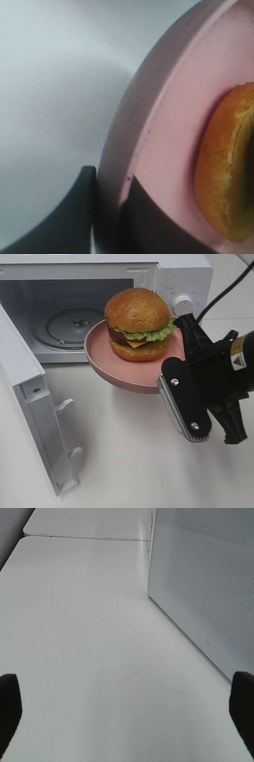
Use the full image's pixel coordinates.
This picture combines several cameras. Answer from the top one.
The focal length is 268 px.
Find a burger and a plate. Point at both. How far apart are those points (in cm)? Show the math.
Burger: pixel (231, 174), depth: about 14.9 cm
Plate: pixel (174, 131), depth: about 14.6 cm
Difference in the image plane: about 3.9 cm
Depth difference = 14.9 - 14.6 = 0.3 cm
Total distance = sqrt(difference in the image plane^2 + depth difference^2) = sqrt(3.9^2 + 0.3^2) = 3.9 cm
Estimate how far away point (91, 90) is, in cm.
26.7
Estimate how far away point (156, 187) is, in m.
0.14
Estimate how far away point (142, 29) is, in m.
0.31
